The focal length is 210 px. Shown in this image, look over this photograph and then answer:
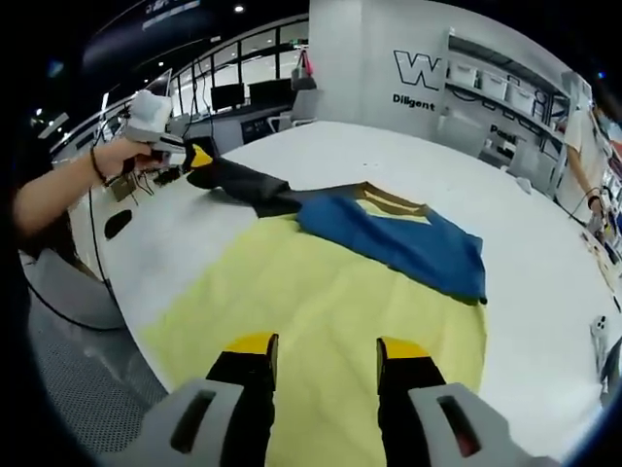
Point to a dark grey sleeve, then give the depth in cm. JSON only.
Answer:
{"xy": [243, 183], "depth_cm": 35.3}

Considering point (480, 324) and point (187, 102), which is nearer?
point (480, 324)

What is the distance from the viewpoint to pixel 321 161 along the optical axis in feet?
1.679

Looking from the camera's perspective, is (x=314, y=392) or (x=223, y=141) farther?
(x=223, y=141)

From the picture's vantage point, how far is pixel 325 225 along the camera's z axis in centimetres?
30.1

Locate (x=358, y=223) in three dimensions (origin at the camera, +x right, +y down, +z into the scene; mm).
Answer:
(53, -31, 302)

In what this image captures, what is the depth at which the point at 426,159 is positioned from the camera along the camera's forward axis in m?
0.593

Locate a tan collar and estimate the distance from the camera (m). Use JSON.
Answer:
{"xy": [389, 201], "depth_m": 0.356}

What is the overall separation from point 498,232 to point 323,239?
36.6cm

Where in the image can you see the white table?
(544, 282)

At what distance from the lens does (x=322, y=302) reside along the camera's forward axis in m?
0.212

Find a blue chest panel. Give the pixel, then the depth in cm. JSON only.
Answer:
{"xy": [398, 238], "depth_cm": 27.6}

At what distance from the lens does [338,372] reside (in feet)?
0.517

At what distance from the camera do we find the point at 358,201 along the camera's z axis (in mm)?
349

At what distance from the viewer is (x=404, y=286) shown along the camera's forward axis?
226mm

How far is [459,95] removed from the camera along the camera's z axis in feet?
4.968

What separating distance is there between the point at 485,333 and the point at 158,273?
441mm

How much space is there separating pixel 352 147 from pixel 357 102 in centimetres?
215.3

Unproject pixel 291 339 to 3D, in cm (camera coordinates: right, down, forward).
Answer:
(-3.0, 9.1, 18.1)

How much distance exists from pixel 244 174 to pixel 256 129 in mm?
2041

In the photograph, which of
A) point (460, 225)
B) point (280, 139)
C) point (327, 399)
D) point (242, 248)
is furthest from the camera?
point (280, 139)
